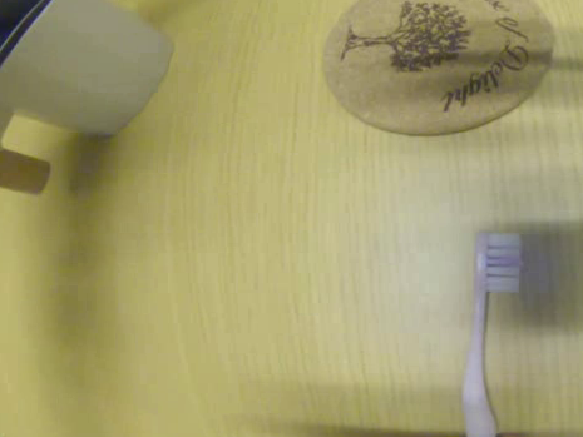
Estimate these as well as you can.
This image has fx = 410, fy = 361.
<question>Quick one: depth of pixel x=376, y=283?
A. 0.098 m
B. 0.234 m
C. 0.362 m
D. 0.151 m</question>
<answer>D. 0.151 m</answer>
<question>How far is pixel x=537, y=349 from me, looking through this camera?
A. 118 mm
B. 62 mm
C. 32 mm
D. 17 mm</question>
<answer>A. 118 mm</answer>
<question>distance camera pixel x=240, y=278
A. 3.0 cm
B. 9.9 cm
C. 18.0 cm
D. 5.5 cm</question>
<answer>C. 18.0 cm</answer>
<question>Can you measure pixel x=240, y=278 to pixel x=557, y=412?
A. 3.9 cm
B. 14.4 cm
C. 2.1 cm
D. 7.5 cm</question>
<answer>B. 14.4 cm</answer>
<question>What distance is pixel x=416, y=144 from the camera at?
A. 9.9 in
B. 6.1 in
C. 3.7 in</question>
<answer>B. 6.1 in</answer>
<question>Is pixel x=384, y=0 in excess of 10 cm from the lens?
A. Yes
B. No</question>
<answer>A. Yes</answer>
